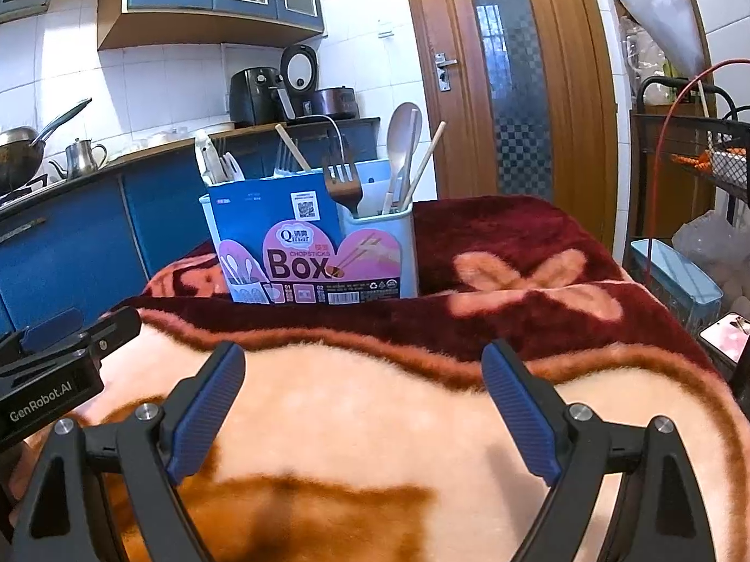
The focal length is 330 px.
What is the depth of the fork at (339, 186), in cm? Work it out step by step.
Real size ≈ 2.4 cm
Endpoints: (327, 190), (359, 180)
Size in pixels = √((359 - 327)² + (190 - 180)²) = 34 px
Distance = focal length · real size / size in pixels = 330 · 2.4 / 34 = 23.3 cm
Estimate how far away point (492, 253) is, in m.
0.322
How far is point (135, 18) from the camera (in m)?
0.704
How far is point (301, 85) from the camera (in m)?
1.528
